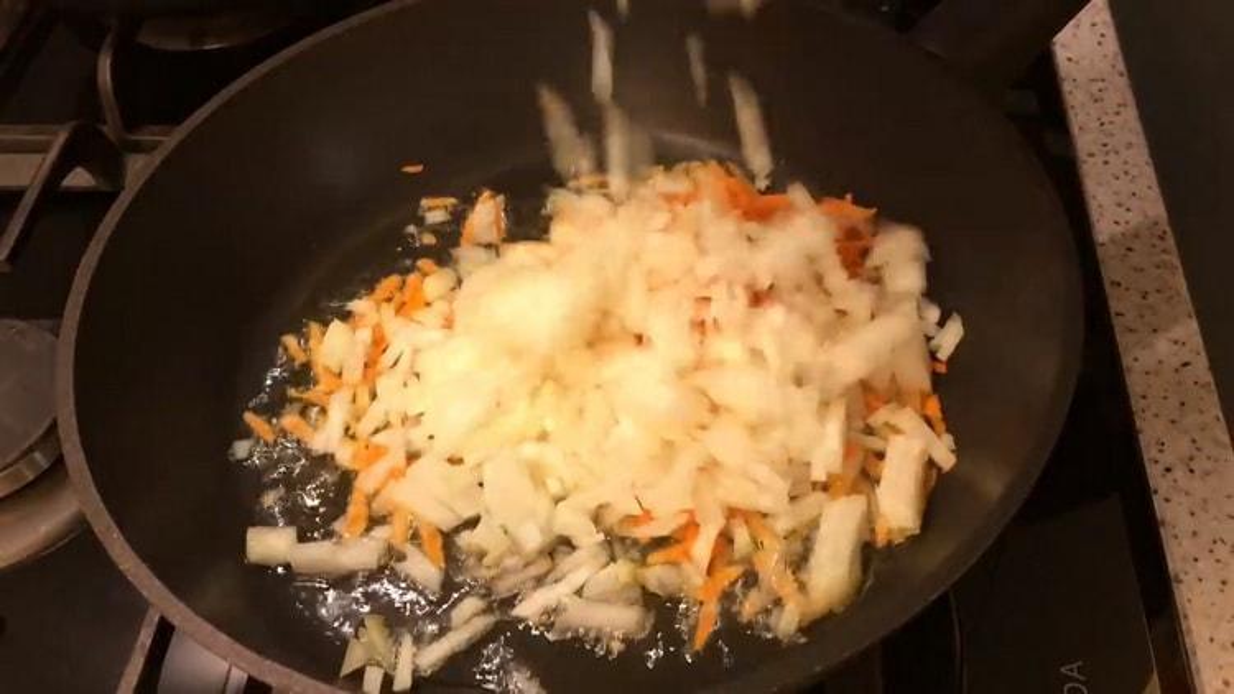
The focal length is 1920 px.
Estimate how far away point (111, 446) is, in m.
0.508
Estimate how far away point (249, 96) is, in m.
0.551
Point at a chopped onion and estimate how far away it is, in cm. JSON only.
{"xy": [836, 555], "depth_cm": 49.2}
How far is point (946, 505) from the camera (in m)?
0.499
